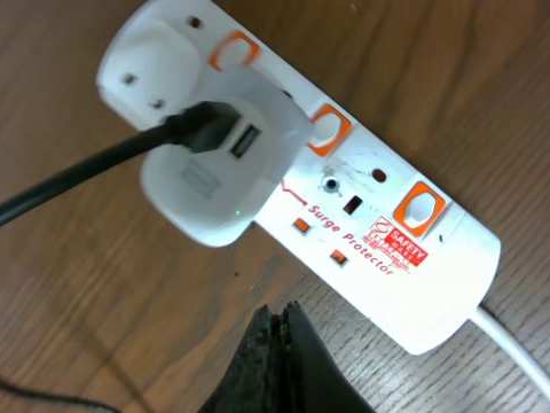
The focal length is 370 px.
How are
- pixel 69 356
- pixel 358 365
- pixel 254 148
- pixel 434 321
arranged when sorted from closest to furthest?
pixel 254 148
pixel 434 321
pixel 358 365
pixel 69 356

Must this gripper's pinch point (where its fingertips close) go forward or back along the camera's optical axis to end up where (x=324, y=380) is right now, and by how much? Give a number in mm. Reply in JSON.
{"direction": "back", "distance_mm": 34}

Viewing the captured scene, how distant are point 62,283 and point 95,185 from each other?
0.216 ft

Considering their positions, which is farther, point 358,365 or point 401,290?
point 358,365

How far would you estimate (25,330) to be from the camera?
0.232 meters

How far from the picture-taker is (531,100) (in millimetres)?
170

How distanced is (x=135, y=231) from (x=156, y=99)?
0.079 metres

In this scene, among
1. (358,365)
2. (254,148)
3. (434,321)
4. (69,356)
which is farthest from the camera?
(69,356)

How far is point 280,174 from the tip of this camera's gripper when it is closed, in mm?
66

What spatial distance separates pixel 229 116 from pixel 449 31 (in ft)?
0.384

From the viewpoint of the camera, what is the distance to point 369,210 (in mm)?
163

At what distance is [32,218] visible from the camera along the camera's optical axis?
0.221 m

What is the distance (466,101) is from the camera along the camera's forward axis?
0.175 metres

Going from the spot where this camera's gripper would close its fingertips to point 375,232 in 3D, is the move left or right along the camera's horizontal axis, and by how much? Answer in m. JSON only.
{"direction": "right", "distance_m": 0.046}

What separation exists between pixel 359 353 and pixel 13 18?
269mm

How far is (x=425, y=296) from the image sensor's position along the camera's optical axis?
16.3 cm

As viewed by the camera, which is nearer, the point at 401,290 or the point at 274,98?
the point at 274,98

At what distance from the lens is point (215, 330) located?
8.26 inches

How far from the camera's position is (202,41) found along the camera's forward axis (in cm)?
16.7

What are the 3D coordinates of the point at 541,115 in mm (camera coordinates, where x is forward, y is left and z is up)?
(170, -122, 42)

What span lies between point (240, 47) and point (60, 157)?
0.414ft

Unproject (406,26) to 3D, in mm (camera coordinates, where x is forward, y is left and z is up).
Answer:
(175, -62, 85)

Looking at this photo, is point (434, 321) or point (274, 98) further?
point (434, 321)

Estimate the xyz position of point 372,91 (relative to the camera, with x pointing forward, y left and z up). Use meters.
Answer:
(0.181, -0.048, 0.056)

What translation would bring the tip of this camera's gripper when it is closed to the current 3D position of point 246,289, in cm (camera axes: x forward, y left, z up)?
(10.9, 1.3, -1.1)

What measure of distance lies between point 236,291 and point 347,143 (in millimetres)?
100

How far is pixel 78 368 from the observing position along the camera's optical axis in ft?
0.750
